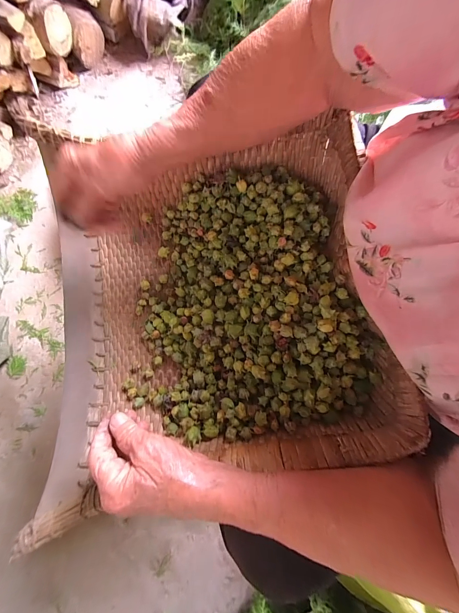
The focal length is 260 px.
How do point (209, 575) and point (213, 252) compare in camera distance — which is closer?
point (213, 252)

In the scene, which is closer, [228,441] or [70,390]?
[228,441]

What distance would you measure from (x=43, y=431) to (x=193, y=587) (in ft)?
1.70

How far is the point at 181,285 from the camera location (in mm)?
376

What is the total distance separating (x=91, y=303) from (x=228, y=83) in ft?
1.06

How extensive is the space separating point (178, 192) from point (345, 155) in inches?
9.07

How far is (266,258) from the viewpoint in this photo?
0.34 meters

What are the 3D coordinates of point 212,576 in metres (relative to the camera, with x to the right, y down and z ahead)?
(-0.044, 0.656, 0.637)

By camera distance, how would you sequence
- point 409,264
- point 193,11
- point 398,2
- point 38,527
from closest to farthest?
point 398,2 < point 409,264 < point 38,527 < point 193,11

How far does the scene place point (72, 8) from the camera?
2.282ft

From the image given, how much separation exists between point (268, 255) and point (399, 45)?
0.21m

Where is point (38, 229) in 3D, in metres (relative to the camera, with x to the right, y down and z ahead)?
(-0.564, -0.229, 0.718)

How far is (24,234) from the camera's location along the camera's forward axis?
27.97 inches

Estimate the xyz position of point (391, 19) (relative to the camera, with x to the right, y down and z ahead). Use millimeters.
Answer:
(108, -193, 173)

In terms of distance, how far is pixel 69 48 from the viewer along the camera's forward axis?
716 millimetres

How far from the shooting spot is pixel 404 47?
176 mm

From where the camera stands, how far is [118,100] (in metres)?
0.81

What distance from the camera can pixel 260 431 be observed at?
297 mm

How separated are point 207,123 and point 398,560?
40.5 centimetres

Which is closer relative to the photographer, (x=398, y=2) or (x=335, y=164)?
(x=398, y=2)

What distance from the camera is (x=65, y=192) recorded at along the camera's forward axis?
27.3 cm

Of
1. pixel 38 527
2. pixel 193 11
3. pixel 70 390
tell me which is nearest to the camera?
pixel 38 527

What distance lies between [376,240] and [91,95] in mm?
1018
